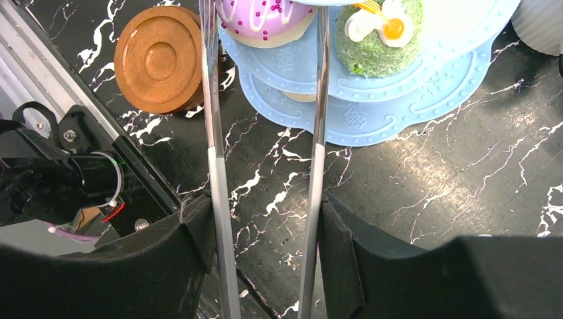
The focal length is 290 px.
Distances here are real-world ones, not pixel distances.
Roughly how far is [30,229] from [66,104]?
0.590ft

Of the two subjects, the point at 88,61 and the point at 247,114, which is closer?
the point at 247,114

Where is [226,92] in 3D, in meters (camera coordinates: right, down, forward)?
(-0.061, -0.077, 0.317)

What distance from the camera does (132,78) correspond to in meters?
0.30

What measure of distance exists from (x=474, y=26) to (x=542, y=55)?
145 mm

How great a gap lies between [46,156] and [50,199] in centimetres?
3.7

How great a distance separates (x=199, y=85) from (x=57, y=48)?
0.781ft

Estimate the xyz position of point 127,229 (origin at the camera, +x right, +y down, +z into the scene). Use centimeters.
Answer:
(-18.8, 8.1, 34.7)

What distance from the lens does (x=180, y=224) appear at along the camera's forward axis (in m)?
0.10

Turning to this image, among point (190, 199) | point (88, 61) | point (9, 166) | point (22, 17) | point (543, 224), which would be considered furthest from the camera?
point (22, 17)

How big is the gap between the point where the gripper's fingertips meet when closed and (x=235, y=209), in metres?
0.18

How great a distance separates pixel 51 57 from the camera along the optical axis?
14.72 inches

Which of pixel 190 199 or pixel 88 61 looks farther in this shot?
pixel 88 61

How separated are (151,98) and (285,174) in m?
0.16

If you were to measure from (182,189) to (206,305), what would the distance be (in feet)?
0.45

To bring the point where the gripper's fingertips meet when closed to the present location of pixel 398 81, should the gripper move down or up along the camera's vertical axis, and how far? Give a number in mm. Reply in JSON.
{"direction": "up", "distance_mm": 67}

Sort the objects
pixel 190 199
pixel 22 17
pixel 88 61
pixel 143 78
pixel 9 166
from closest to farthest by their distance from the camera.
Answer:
pixel 9 166 < pixel 143 78 < pixel 190 199 < pixel 88 61 < pixel 22 17

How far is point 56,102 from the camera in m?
0.37

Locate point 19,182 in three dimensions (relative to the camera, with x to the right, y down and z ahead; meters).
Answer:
(-0.203, 0.015, 0.220)

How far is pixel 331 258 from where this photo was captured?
0.10 metres

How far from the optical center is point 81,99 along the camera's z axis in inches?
14.27

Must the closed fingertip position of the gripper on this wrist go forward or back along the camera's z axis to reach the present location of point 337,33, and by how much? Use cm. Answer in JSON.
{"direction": "forward", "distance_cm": 2.0}

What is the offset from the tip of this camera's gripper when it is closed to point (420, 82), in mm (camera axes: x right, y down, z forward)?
(90, -65, 21)

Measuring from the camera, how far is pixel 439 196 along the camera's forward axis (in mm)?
270

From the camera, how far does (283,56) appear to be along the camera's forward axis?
0.18 meters

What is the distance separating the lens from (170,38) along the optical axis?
0.962 ft

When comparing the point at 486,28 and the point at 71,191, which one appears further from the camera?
the point at 71,191
